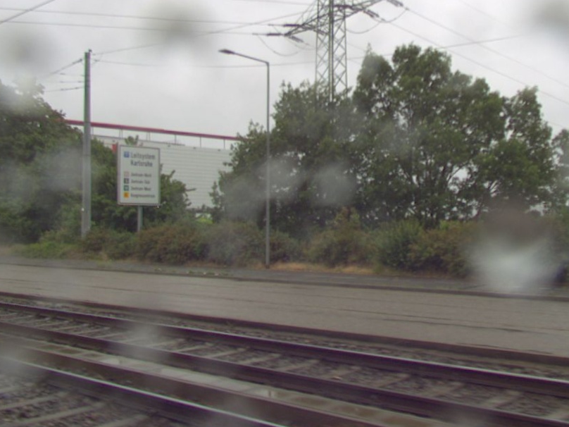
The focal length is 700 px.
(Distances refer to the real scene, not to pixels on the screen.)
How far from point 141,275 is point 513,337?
21.6 metres

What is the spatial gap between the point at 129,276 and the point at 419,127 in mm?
16129

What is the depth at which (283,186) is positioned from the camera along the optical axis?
119 feet

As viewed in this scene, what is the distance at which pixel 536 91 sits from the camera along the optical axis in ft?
112

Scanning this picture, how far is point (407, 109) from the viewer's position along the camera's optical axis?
33.2 metres

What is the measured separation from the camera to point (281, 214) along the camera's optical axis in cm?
3754

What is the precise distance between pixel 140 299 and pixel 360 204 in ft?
57.3

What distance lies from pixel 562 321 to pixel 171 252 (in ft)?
75.4

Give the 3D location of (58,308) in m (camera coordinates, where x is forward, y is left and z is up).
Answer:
(14.86, 4.71, -1.94)

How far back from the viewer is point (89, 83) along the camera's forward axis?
40.6 m

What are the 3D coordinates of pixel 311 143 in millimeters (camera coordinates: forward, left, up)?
(34928, -1361, 3371)

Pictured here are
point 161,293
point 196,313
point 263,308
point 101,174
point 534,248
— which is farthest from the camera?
point 101,174

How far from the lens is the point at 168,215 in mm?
47066

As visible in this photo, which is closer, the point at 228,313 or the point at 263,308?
the point at 228,313

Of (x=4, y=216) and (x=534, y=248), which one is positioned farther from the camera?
(x=4, y=216)

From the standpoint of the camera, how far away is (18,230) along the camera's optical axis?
4698 centimetres

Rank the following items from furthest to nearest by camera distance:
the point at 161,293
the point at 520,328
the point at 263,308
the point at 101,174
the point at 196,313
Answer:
1. the point at 101,174
2. the point at 161,293
3. the point at 263,308
4. the point at 196,313
5. the point at 520,328

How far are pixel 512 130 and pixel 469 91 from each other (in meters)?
2.86

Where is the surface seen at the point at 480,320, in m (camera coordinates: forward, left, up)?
(13.01, -3.67, -1.95)

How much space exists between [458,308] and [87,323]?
26.5 feet

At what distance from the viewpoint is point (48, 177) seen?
5022 centimetres

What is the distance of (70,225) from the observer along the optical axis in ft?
155
